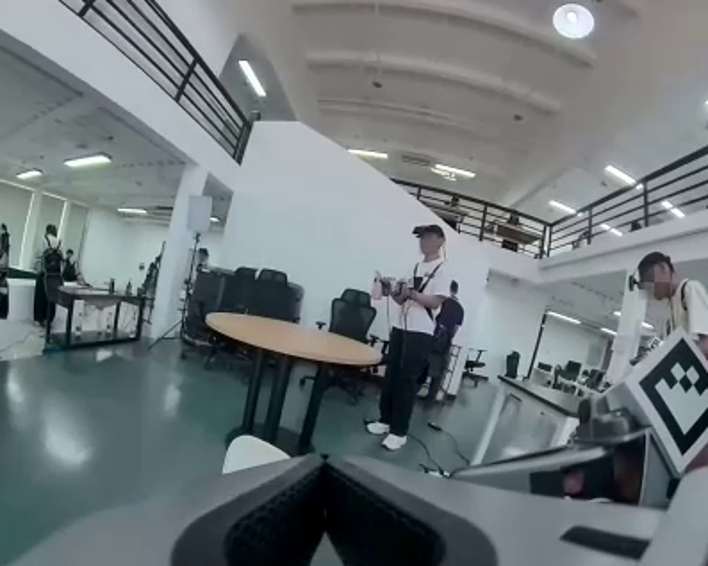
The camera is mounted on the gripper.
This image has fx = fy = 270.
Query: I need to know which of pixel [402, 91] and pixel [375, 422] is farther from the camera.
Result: pixel [402, 91]
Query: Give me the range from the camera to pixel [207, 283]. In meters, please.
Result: 3.02 metres
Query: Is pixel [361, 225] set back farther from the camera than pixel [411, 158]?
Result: no
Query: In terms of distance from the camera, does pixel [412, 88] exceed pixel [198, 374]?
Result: yes
